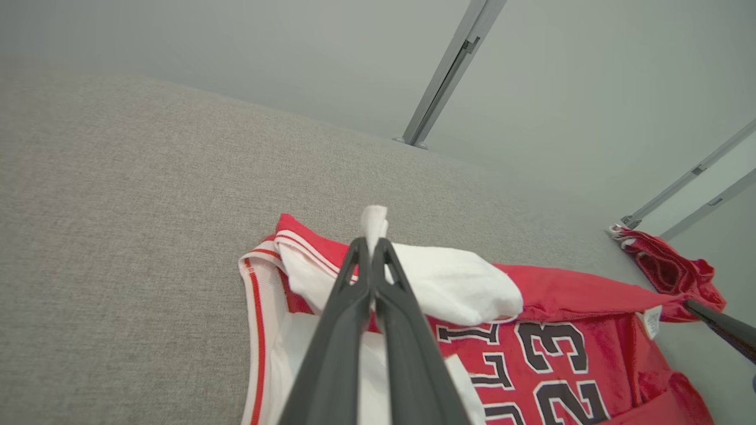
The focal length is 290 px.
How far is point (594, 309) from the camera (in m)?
0.259
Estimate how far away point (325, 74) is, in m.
0.605
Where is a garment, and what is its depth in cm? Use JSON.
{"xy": [565, 365], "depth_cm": 23.8}
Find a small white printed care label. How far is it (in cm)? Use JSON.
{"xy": [652, 314], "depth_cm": 28.4}
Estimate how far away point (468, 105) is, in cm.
71.7
